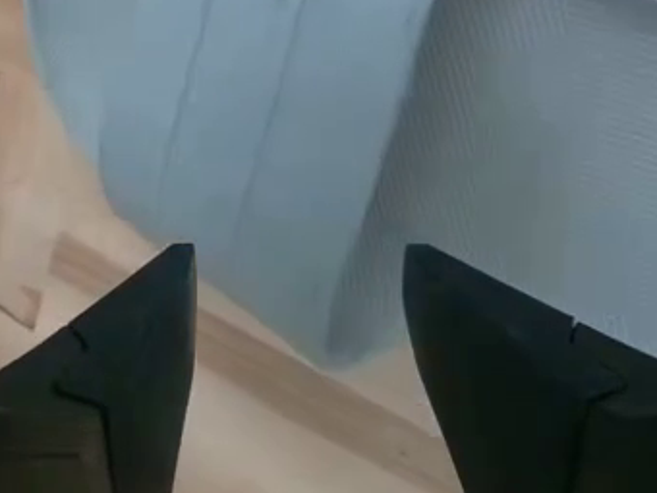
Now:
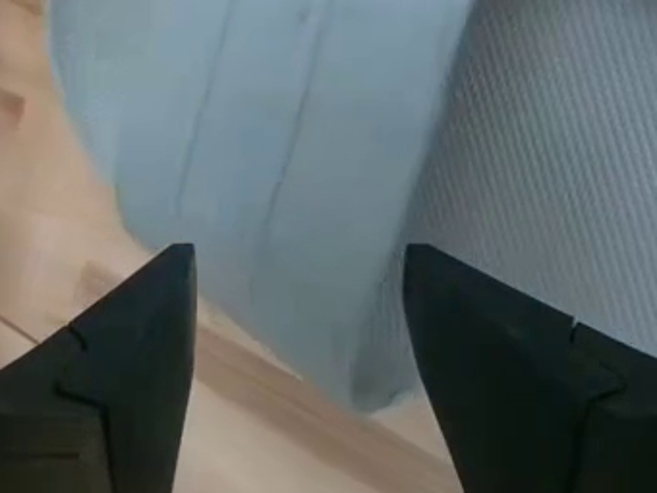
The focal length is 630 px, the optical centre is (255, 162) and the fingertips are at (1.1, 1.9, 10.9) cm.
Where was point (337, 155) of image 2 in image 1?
[314, 129]
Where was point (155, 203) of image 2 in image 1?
[139, 185]
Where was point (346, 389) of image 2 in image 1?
[322, 351]
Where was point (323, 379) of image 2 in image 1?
[300, 341]
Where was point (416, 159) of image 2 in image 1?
[384, 138]
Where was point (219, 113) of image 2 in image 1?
[200, 99]
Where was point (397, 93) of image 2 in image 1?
[366, 76]
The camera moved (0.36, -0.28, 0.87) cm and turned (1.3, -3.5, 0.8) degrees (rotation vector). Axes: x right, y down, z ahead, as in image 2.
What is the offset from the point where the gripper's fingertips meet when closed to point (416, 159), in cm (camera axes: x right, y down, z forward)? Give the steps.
Match in image 1: (384, 138)
Lens distortion: small
Corrected for the turn = (384, 138) rotated by (-1.3, 3.5, -0.8) degrees = (424, 150)
Parallax in y = 150 - 159 = -9 px, too small to triangulate
Depth by eye ≈ 10.4 cm
Right of the camera = (x - centre x) × depth / focal length = (416 - 255) × 10.4 / 630 = 2.7 cm
Down from the camera = (y - centre y) × depth / focal length = (159 - 162) × 10.4 / 630 = 0.0 cm
From the fingertips = (right, down, depth) - fingertips = (2.7, 0.0, 10.4) - (1.1, 1.9, 10.9) = (1.6, -1.9, -0.5) cm
Would closing now pinch that exact spot? no
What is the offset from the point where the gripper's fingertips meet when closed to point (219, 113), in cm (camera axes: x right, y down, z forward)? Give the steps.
Match in image 1: (200, 99)
Lens distortion: small
Corrected for the turn = (200, 99) rotated by (-1.3, 3.5, -0.8) degrees = (238, 114)
Parallax in x = 238 - 219 = 19 px
Pixels from centre = 238 - 255 = -17 px
Depth = (focal length × move right - pixels from centre × move ahead) / parallax = (630 × 0.36 - (-17) × 0.87) / 19 = (226.8 - (-14.79)) / 19 = 241.59 / 19 = 12.7 cm
Right of the camera = (x - centre x) × depth / focal length = (219 - 255) × 12.7 / 630 = -0.7 cm
Down from the camera = (y - centre y) × depth / focal length = (113 - 162) × 12.7 / 630 = -1.0 cm
From the fingertips = (right, down, depth) - fingertips = (-0.7, -1.0, 12.7) - (1.1, 1.9, 10.9) = (-1.8, -2.9, 1.8) cm
Would closing now pinch that exact spot? no
